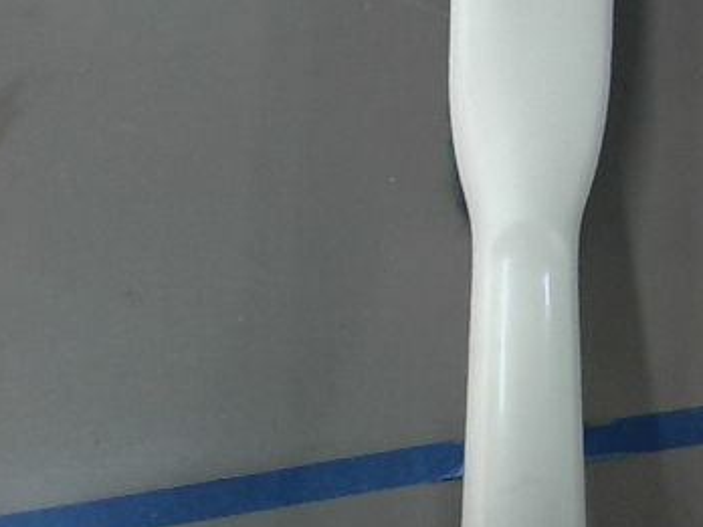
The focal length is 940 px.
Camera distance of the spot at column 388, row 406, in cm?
25.8
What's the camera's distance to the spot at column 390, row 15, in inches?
10.9
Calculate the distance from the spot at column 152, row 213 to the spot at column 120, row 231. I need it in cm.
1.0
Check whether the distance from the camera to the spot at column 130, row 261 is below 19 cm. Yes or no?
no
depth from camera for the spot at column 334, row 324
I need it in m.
0.263
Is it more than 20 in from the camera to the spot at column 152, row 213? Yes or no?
no
